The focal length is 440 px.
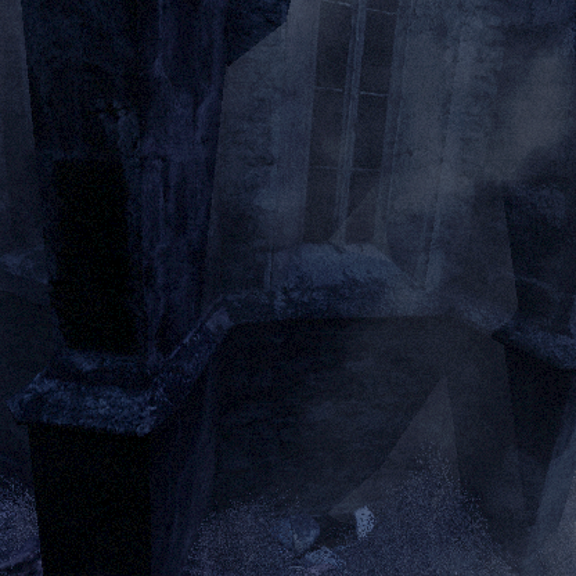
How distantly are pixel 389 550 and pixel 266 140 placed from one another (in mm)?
3670

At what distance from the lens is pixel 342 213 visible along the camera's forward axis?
13.3 ft

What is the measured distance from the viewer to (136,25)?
187 cm

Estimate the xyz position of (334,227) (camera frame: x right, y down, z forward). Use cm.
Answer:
(44, -57, 407)

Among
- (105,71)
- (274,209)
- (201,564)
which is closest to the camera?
(105,71)

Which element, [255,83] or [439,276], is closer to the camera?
[255,83]

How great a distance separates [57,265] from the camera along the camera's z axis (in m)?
2.29

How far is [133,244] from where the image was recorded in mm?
2200

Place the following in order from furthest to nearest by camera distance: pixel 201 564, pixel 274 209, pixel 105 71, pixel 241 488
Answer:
pixel 241 488, pixel 201 564, pixel 274 209, pixel 105 71

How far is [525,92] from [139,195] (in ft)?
9.66

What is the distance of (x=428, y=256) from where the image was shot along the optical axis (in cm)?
379

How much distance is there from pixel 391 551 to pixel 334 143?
3668 millimetres

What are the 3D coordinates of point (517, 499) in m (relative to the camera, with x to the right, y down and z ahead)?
(1.92, 1.75, 3.65)

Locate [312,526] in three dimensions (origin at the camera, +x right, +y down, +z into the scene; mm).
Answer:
(239, 2150, 4151)

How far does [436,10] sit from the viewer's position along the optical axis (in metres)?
3.29

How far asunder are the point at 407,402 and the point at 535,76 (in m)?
2.91

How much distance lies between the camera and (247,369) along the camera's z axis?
364 cm

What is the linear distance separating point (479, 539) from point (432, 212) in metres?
2.86

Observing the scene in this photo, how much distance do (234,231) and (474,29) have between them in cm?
243

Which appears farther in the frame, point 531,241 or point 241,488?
point 241,488

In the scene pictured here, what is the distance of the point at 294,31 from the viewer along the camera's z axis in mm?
3145

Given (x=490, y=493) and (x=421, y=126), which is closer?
(x=421, y=126)

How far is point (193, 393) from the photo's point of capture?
295 cm
